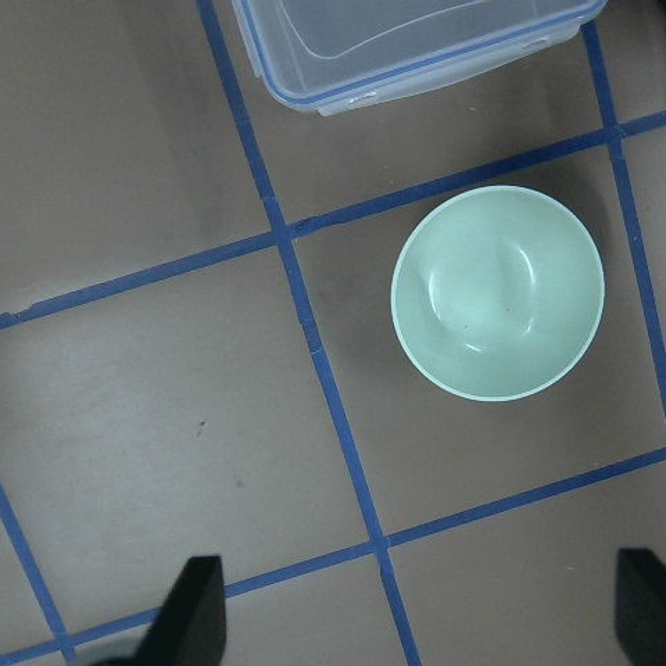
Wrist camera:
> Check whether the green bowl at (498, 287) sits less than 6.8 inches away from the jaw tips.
No.
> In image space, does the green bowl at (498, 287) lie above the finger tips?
Yes.
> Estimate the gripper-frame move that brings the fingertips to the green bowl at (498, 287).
3.1 inches to the right / 2.2 inches up / 11.7 inches forward.
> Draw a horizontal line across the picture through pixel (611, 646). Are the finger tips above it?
Yes.
